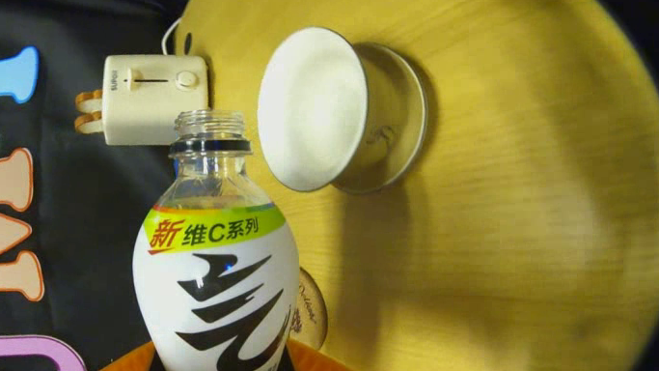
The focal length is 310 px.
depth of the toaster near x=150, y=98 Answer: 13.9 in
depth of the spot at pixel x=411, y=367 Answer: 5.6 in
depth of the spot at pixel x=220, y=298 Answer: 3.0 in
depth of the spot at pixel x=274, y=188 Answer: 10.9 in
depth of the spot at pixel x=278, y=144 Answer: 5.9 in
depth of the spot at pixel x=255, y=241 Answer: 3.4 in
